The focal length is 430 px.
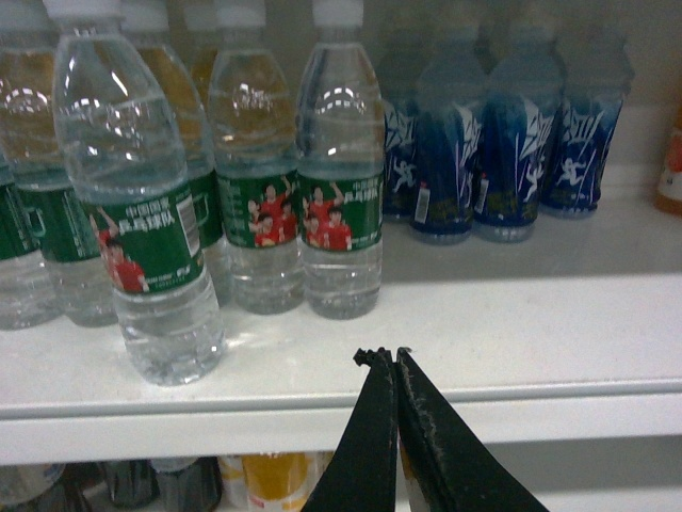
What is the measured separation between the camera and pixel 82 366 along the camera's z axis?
0.294 meters

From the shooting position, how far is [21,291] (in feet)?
1.054

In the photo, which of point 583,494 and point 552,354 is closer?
point 552,354

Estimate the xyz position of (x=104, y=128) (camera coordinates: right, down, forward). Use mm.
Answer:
(-122, -67, 209)

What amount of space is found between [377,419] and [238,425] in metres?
0.222

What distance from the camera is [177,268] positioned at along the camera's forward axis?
244mm

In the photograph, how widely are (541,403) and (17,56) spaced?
39.1 centimetres

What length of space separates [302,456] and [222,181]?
0.282m

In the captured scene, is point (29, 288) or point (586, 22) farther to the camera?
point (586, 22)

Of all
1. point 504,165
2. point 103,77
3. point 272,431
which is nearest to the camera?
point 103,77

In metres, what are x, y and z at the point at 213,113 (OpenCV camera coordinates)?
(-0.092, -0.100, 0.283)

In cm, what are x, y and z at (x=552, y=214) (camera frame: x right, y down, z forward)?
(24.7, -6.0, 52.9)

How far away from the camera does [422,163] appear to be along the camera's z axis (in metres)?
0.440

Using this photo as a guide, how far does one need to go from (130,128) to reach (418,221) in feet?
1.015

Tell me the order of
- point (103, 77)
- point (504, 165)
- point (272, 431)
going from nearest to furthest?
point (103, 77), point (272, 431), point (504, 165)

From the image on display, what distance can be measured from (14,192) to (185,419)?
0.658ft

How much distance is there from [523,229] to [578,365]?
0.654 ft

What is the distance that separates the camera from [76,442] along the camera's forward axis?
0.264 m

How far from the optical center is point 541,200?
53.3 cm

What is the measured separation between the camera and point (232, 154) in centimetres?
28.9

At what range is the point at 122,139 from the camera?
0.696 feet

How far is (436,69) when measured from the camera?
39.7 cm

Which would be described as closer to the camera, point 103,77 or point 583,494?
point 103,77
